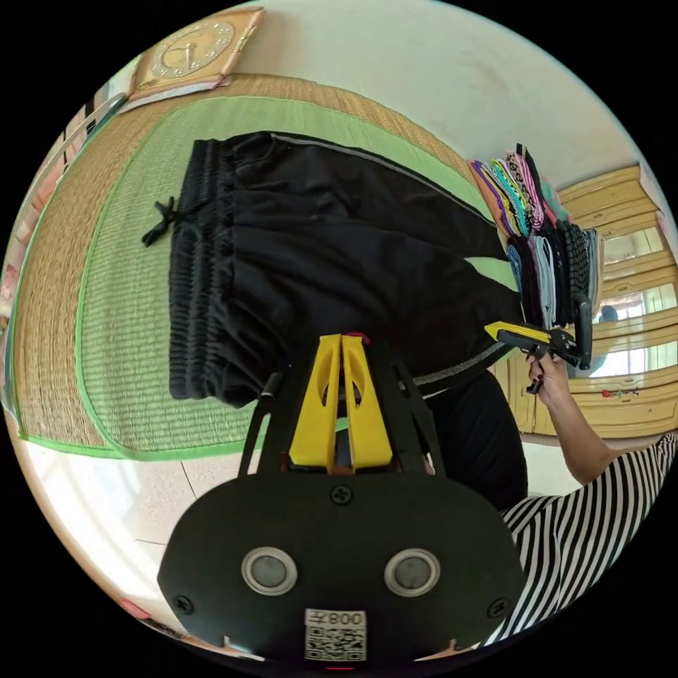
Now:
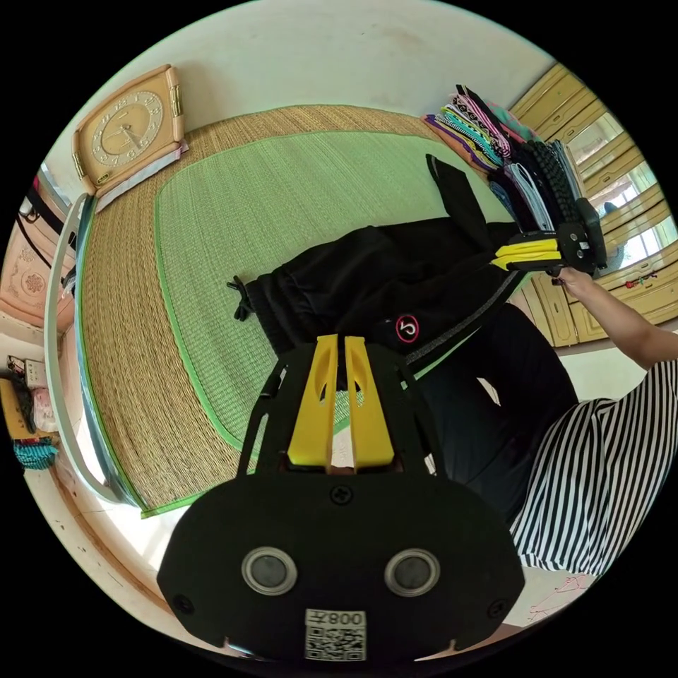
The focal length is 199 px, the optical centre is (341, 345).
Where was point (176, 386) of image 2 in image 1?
[65, 312]
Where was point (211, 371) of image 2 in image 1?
[94, 309]
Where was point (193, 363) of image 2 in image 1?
[86, 292]
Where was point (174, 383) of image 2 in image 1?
[66, 308]
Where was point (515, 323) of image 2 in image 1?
[485, 396]
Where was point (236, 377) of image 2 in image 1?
[111, 328]
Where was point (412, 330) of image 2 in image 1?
hidden
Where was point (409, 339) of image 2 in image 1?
hidden
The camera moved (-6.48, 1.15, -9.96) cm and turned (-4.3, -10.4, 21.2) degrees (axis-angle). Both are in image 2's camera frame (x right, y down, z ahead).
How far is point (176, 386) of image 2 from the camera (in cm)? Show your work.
In image 1: (65, 312)
Lens distortion: too large to triangulate
Estimated depth ≈ 25.1 cm
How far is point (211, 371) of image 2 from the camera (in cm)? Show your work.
In image 1: (94, 309)
Lens distortion: too large to triangulate
Estimated depth ≈ 26.6 cm
